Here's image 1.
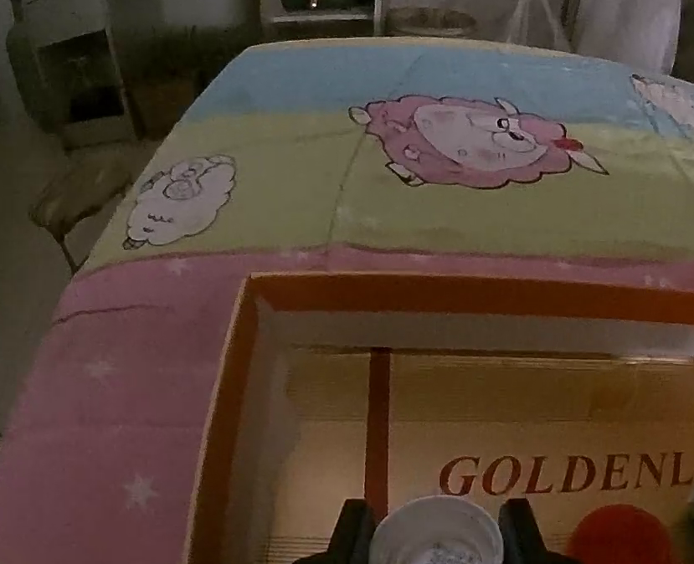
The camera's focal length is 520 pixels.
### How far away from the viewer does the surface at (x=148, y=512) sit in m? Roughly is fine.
Roughly 0.13 m

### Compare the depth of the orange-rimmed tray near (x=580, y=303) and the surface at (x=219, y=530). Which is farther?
The orange-rimmed tray near (x=580, y=303)

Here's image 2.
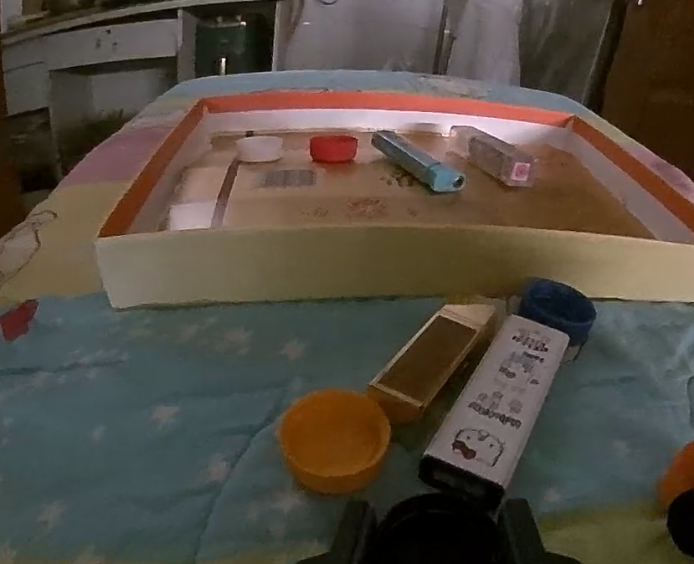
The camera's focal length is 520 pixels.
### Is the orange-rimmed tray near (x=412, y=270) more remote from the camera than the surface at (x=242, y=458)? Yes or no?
Yes

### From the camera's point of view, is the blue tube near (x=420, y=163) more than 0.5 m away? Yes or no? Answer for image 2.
No

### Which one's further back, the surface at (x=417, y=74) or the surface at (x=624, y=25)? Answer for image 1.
The surface at (x=624, y=25)

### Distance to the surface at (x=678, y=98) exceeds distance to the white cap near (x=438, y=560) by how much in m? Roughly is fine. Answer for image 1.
Roughly 0.23 m

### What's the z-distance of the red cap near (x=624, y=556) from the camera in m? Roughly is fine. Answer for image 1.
Roughly 0.10 m

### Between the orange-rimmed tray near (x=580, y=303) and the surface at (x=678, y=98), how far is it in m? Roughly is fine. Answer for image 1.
Roughly 0.31 m

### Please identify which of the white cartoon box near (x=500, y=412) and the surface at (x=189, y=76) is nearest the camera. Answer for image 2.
The white cartoon box near (x=500, y=412)

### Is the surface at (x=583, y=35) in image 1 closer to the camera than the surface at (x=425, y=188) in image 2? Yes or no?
No

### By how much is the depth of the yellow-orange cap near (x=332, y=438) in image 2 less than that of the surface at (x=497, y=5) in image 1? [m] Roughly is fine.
1.47 m

